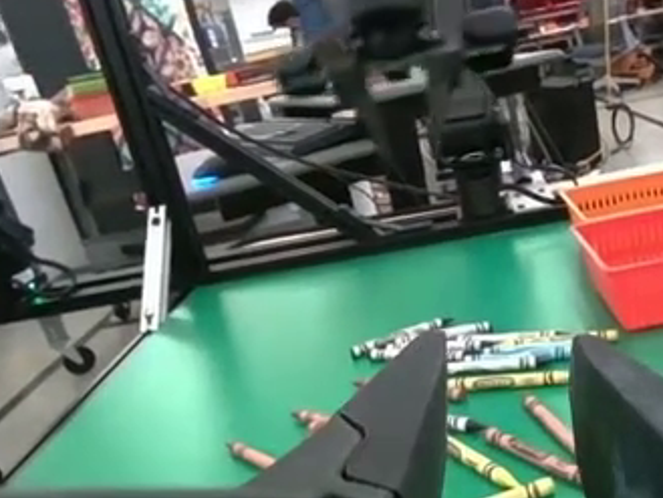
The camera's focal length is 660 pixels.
1. What depth does the camera see the spot at pixel x=381, y=355 at?
About 0.576 meters
2. Ranking the spot at pixel x=258, y=349 and the spot at pixel x=119, y=194 by distance from the camera, which comes out farther?
The spot at pixel x=119, y=194
3. Estimate the real-world distance between the spot at pixel x=119, y=194 and the spot at pixel x=627, y=3.
About 3.802 meters
4. Is distance camera to the spot at pixel x=113, y=230 smaller than 7.9 meters?
Yep
5. How far are the spot at pixel x=450, y=369 and the spot at pixel x=258, y=349 from each other?
About 0.233 meters
